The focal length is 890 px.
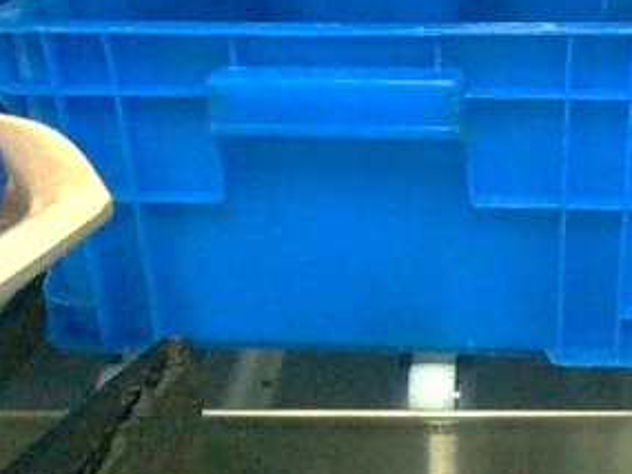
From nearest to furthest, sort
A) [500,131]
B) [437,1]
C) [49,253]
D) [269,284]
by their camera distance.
[49,253]
[500,131]
[269,284]
[437,1]

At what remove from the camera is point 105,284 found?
0.433 meters

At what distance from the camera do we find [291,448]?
37.6cm

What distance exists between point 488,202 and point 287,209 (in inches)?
3.47

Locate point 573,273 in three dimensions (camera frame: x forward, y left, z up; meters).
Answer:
(0.383, -0.113, -0.017)

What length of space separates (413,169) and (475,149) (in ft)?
0.092

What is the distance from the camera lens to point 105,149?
40.0 centimetres

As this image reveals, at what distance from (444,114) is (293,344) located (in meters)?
0.144

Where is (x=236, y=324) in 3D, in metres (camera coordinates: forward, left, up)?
(0.430, 0.035, -0.040)

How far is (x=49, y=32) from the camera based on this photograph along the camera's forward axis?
378 millimetres

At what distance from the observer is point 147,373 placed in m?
0.095

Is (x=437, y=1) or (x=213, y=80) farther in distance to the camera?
(x=437, y=1)

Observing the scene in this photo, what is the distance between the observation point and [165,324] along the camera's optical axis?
438mm

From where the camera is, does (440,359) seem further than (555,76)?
Yes

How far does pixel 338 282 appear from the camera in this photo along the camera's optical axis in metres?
0.409

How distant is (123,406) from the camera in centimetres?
9.0

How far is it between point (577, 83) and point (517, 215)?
0.065 meters

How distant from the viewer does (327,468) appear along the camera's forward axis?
37.8 cm

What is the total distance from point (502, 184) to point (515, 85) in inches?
1.76

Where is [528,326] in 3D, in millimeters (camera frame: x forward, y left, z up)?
(401, -97, -41)

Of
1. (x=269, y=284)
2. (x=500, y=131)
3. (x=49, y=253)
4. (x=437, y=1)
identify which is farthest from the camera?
(x=437, y=1)

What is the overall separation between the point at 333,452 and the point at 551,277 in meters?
0.119

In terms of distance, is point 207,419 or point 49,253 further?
point 207,419
